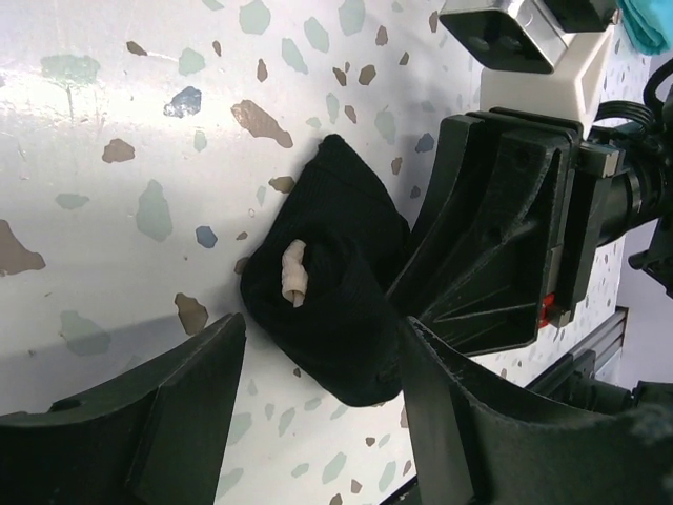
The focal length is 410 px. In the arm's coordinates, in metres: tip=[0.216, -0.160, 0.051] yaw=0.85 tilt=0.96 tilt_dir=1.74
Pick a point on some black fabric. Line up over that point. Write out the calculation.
Black fabric: pixel (340, 337)
Going straight down, the gripper lands at: (290, 312)
Offset right in the picture ≈ 0.016 m
Offset up in the picture ≈ -0.011 m
Picture right, in the arm's axes = (cos(yaw), sin(yaw)) = (cos(0.85), sin(0.85)) = (0.660, 0.751)
Picture up, in the arm's axes = (-sin(yaw), cos(yaw)) = (-0.751, 0.660)
Move = offset right * picture right + offset up * picture up = 0.016 * (0.660, 0.751) + (-0.011) * (-0.751, 0.660) = (0.019, 0.005) m
Goal = tip + move = (0.216, -0.160) + (0.019, 0.005) = (0.235, -0.155) m
Distance to move = sqrt(0.019^2 + 0.005^2) = 0.01965 m
Lined up before the move (within 0.02 m)? 0.01965 < 0.02, so yes
